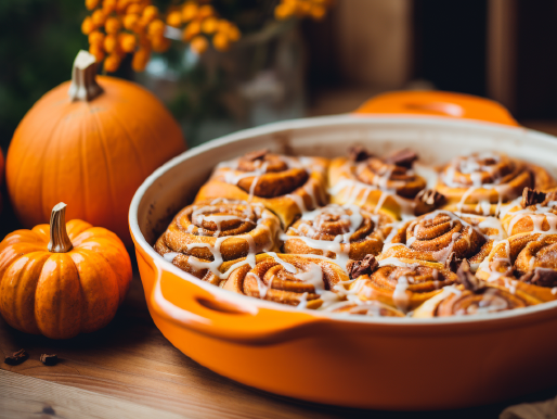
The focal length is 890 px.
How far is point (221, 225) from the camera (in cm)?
56.7
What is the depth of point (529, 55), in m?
0.868
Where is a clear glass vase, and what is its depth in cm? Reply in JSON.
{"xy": [231, 81], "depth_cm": 75.9}
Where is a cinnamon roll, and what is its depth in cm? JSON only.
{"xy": [545, 266], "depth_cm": 51.7}
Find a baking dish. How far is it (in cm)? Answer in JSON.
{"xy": [398, 344], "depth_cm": 45.4}
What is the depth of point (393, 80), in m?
0.956
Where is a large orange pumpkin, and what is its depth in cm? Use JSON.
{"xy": [89, 149], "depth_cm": 60.0}
